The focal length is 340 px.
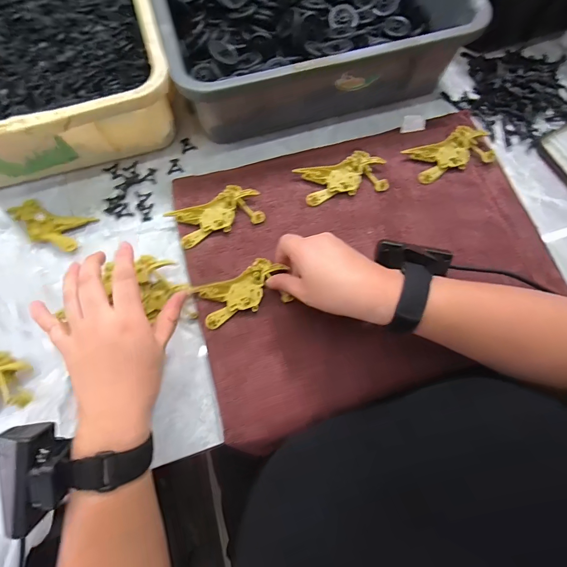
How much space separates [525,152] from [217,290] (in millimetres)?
425

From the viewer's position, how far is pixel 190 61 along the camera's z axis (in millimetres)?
445

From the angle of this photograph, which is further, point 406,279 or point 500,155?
point 500,155

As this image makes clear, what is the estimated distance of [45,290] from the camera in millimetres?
363

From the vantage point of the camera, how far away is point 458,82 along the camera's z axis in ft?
1.563

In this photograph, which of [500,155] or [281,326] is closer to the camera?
[281,326]

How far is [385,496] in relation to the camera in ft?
1.198

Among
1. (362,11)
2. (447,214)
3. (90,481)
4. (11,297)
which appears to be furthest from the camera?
(362,11)

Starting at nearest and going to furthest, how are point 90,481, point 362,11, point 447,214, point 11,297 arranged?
point 90,481, point 11,297, point 447,214, point 362,11

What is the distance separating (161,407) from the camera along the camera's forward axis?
1.115ft

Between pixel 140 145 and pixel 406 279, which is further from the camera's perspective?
pixel 140 145

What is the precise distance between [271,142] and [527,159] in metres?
0.329

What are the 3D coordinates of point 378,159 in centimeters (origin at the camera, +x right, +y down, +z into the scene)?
(11.5, -14.9, 41.5)

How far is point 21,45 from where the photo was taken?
422 millimetres

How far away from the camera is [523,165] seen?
0.437 meters

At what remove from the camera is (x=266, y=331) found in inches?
14.31

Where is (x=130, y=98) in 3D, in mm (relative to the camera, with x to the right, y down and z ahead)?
(-149, -180, 335)

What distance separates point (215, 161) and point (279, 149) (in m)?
0.083

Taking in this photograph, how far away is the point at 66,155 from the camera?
401 millimetres

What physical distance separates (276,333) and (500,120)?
405mm

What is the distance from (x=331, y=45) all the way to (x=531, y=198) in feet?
1.025

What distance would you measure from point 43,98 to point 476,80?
548mm

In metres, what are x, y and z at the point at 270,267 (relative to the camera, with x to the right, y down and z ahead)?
(-0.015, -0.017, 0.373)
